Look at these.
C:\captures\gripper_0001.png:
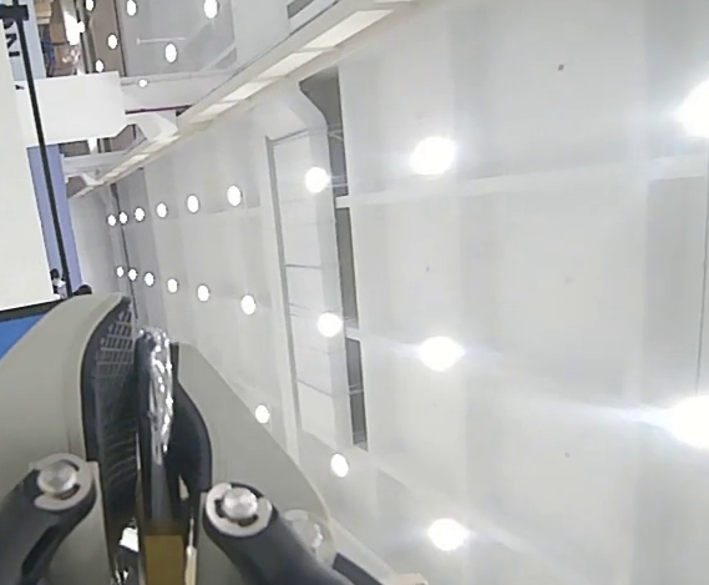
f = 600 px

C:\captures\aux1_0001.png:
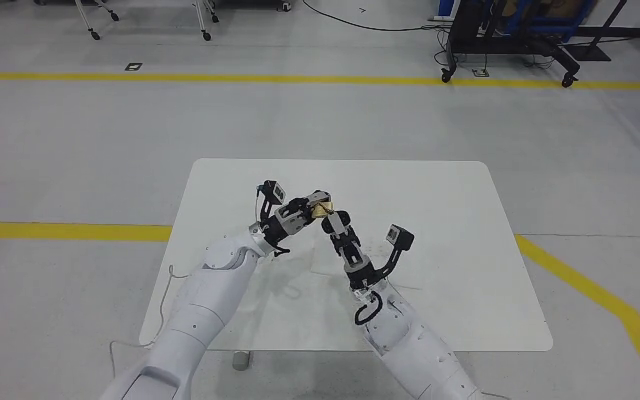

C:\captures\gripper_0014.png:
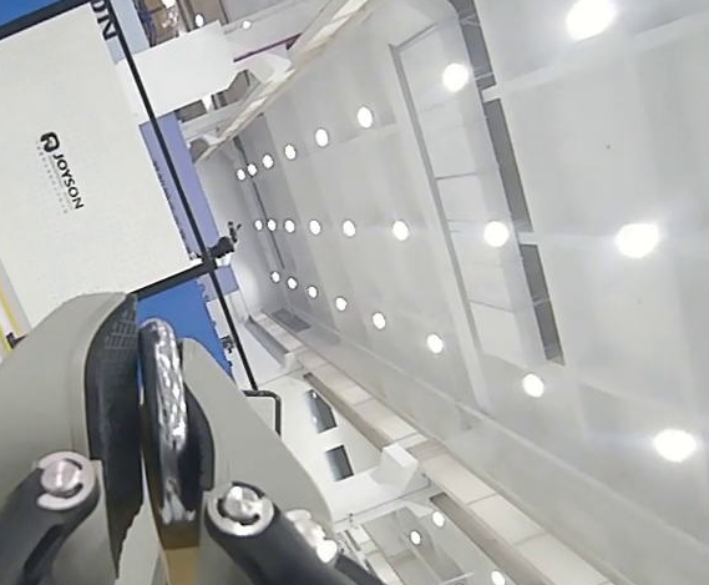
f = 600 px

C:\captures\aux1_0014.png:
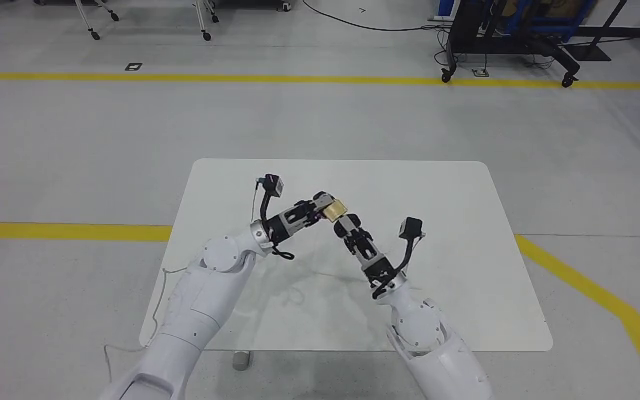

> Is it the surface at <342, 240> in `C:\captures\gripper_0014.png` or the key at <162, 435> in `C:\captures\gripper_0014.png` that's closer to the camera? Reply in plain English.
Comparing the surface at <342, 240> in `C:\captures\gripper_0014.png` and the key at <162, 435> in `C:\captures\gripper_0014.png`, the smaller distance from the camera belongs to the key at <162, 435> in `C:\captures\gripper_0014.png`.
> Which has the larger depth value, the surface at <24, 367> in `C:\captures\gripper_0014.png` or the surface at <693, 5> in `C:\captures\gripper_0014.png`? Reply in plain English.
Comparing the surface at <693, 5> in `C:\captures\gripper_0014.png` and the surface at <24, 367> in `C:\captures\gripper_0014.png`, the more distant object is the surface at <693, 5> in `C:\captures\gripper_0014.png`.
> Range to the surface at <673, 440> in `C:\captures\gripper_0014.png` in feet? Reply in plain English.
The surface at <673, 440> in `C:\captures\gripper_0014.png` appears at a camera distance of 16.3 ft.
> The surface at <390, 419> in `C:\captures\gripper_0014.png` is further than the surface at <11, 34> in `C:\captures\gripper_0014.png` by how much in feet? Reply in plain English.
From the camera, the surface at <390, 419> in `C:\captures\gripper_0014.png` is more distant than the surface at <11, 34> in `C:\captures\gripper_0014.png` by 17.2 ft.
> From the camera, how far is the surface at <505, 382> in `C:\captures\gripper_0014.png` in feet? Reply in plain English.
The distance between the lens and the surface at <505, 382> in `C:\captures\gripper_0014.png` is 20.9 ft.
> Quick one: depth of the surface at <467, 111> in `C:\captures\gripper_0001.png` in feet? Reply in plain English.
From the lens, the surface at <467, 111> in `C:\captures\gripper_0001.png` is about 15.4 ft away.
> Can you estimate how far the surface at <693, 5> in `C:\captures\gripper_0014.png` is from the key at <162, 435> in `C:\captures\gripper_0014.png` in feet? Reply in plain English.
The distance from the key at <162, 435> in `C:\captures\gripper_0014.png` to the surface at <693, 5> in `C:\captures\gripper_0014.png` is 14.9 ft.
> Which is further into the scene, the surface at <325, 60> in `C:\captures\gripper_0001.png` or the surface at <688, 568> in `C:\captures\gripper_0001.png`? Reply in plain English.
Between the surface at <325, 60> in `C:\captures\gripper_0001.png` and the surface at <688, 568> in `C:\captures\gripper_0001.png`, the more distant from the lens is the surface at <325, 60> in `C:\captures\gripper_0001.png`.
